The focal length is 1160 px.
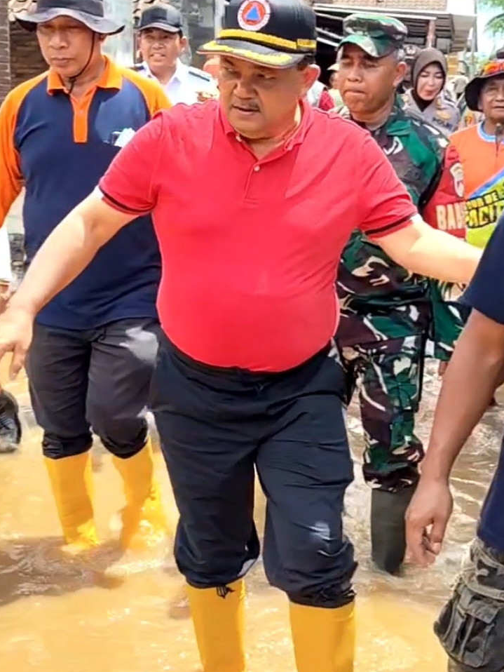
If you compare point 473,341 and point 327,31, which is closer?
point 473,341

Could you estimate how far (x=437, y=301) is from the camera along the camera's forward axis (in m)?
4.24

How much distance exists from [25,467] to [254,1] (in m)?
3.30

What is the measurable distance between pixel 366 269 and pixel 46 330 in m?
1.20

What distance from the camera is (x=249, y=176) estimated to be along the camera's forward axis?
2.82m

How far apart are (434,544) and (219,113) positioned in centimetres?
120

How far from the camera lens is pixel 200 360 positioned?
2.97 metres

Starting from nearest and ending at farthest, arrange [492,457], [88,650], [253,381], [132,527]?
1. [253,381]
2. [88,650]
3. [132,527]
4. [492,457]

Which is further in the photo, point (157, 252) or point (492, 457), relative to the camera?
point (492, 457)

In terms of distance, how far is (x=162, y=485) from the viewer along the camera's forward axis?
5.43 m

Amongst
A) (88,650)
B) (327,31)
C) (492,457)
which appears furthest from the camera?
(327,31)

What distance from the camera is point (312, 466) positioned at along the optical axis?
2.92 metres

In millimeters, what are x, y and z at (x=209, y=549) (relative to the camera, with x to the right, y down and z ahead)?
(-114, 579, 3139)

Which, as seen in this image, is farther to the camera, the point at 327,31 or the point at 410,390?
the point at 327,31

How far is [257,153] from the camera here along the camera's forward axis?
9.37 feet

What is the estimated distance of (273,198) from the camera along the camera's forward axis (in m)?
2.82

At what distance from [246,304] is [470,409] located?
0.63 meters

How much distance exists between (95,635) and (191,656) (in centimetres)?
36

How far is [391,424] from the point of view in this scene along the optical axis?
4.15m

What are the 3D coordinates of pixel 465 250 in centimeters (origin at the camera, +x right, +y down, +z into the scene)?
(55, -22, 296)

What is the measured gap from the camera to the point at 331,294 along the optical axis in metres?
3.02

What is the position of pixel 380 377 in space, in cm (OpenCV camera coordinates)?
(46, 15, 413)

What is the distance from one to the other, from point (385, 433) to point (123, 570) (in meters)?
1.13
